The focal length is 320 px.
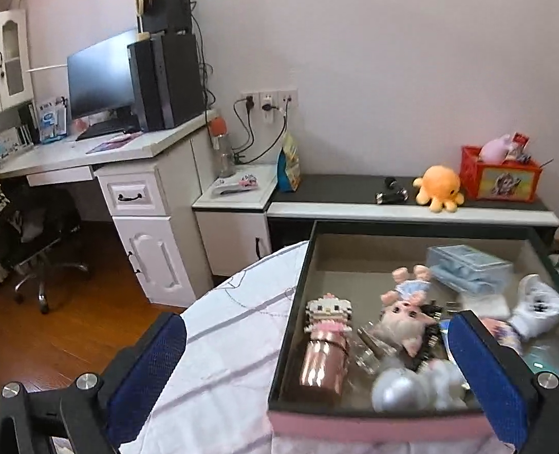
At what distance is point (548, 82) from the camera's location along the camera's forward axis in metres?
0.922

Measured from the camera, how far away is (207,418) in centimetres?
22.7

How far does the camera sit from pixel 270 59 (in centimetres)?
121.6

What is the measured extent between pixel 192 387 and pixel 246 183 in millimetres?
1065

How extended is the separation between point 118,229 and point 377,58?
1253 millimetres

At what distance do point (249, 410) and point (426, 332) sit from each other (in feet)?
0.568

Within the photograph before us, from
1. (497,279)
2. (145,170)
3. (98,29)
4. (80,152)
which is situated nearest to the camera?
(497,279)

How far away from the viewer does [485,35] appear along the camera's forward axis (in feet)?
3.045

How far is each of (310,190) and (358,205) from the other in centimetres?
23.2

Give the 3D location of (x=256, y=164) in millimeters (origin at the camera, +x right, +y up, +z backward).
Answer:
(-109, 290, -1457)

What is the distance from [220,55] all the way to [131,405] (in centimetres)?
144.5

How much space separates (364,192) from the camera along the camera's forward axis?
1.233 m

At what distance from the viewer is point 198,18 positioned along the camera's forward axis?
117.0cm

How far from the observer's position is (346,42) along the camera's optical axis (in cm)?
111.0

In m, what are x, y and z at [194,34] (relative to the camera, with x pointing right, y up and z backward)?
(-0.405, 0.860, -1.204)

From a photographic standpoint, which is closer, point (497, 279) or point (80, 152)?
point (497, 279)

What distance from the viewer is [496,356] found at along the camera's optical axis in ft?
0.233

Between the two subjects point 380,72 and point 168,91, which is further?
point 380,72

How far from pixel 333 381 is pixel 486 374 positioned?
15.6 cm

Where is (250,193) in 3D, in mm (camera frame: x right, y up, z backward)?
(-113, 129, -1235)

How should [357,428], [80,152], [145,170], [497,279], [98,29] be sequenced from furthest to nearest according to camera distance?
[98,29] > [80,152] > [145,170] > [497,279] > [357,428]

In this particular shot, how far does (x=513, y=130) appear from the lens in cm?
109.4
